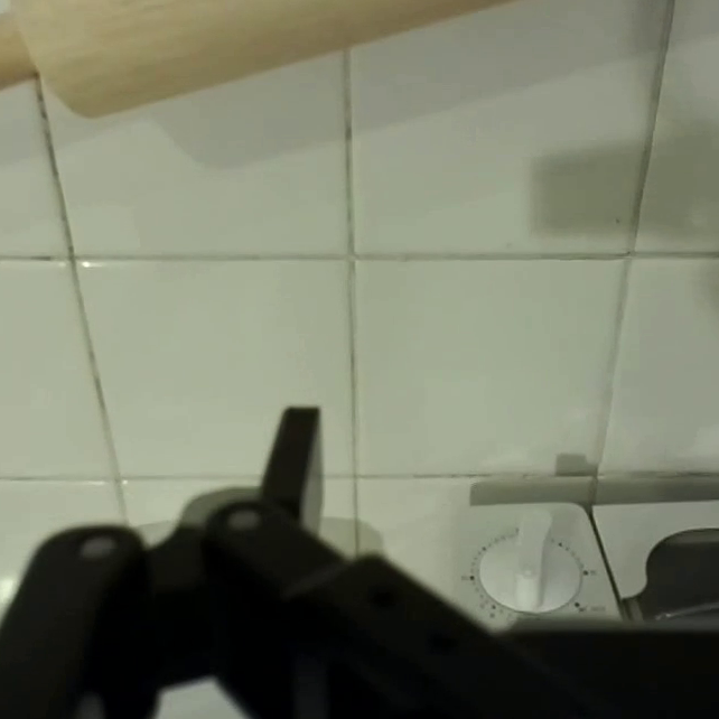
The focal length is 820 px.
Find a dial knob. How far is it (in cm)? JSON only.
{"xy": [530, 570], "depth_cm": 30.9}
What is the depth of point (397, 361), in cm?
35.8
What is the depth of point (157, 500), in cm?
39.6
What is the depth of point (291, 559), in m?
0.106
